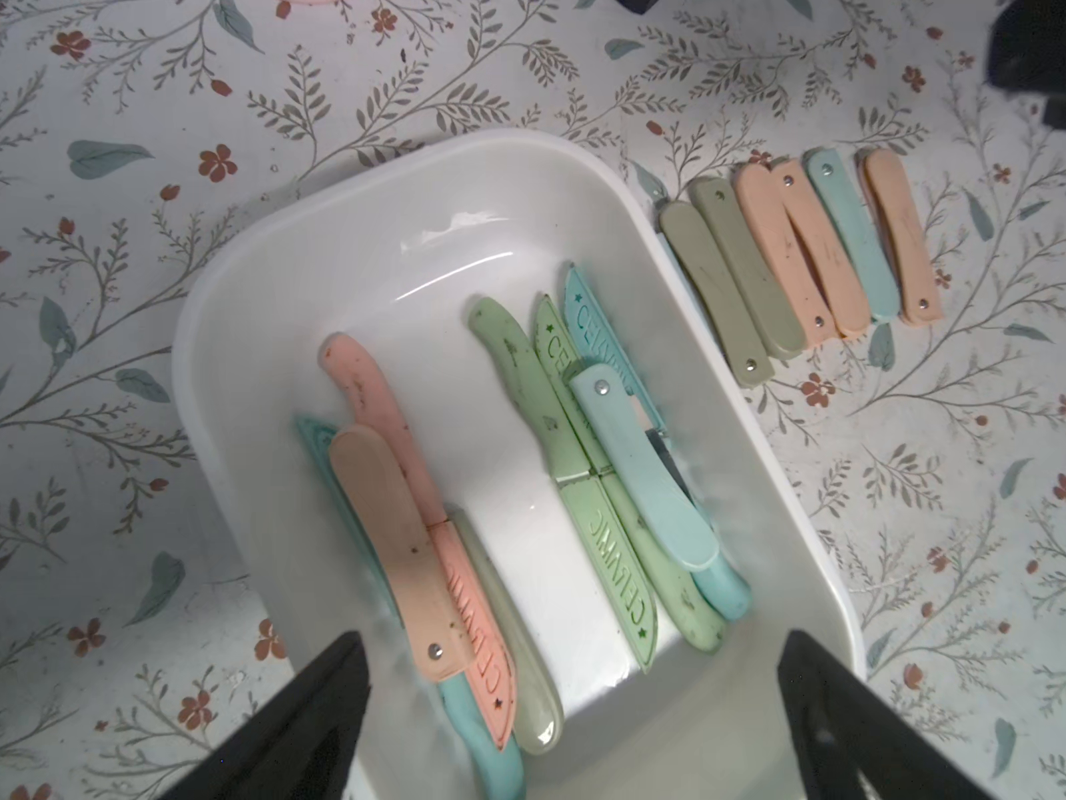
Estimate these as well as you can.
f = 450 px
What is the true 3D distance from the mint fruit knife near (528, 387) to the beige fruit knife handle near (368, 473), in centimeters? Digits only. 7.5
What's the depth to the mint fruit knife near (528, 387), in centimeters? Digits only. 20.5
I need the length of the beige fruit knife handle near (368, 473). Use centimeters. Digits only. 10.0
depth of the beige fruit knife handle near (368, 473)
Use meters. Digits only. 0.182
